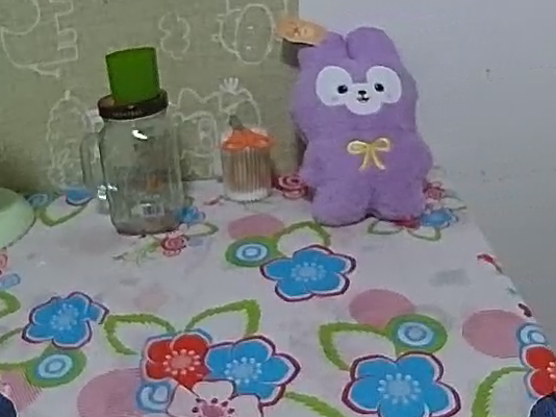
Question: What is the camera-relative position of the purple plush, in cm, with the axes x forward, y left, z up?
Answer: (65.5, -8.7, 12.3)

